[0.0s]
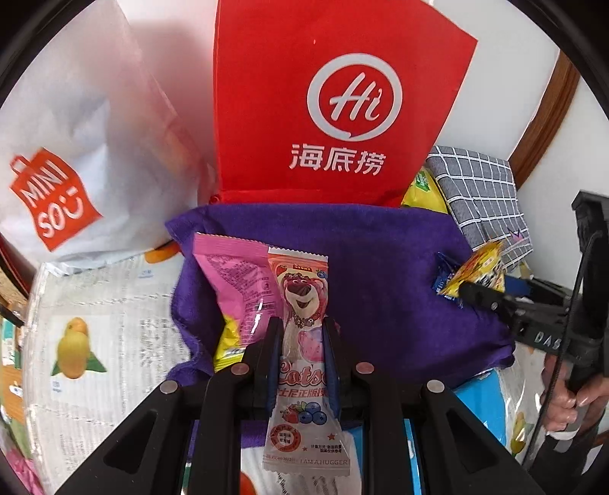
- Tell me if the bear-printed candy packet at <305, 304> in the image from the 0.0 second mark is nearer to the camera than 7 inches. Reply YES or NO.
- YES
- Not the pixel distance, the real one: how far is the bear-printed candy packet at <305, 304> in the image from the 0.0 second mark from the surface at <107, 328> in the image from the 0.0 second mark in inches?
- My estimate is 7.7 inches.
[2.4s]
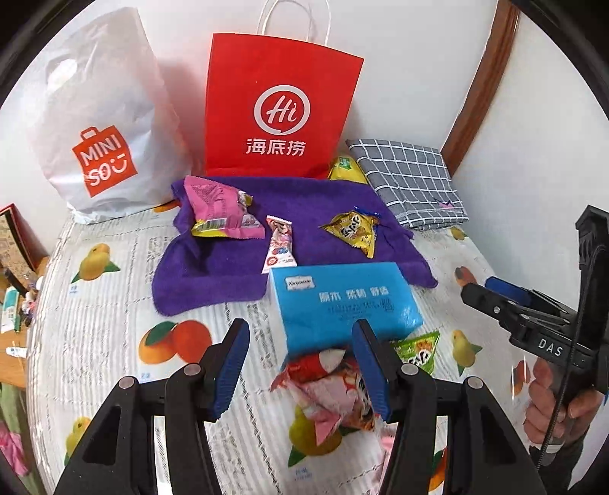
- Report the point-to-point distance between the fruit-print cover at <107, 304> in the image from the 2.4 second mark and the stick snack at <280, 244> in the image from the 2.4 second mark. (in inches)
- My estimate is 9.2 inches.
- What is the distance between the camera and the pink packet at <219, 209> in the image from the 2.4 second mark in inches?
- Maybe 10.6 inches.
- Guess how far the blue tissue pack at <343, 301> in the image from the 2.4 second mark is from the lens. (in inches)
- Its depth is about 8.4 inches.
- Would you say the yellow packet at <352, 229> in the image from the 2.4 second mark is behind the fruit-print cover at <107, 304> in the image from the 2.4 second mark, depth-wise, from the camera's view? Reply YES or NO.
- YES
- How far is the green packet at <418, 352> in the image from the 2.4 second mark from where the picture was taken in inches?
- That's 8.1 inches.
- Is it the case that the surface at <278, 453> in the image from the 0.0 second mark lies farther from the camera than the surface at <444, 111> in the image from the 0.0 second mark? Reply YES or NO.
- NO
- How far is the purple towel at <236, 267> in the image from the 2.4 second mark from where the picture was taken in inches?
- The camera is 11.1 inches from the purple towel at <236, 267> in the image from the 2.4 second mark.
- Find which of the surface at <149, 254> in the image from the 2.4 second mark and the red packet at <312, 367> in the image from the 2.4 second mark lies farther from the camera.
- The surface at <149, 254> in the image from the 2.4 second mark is further away.
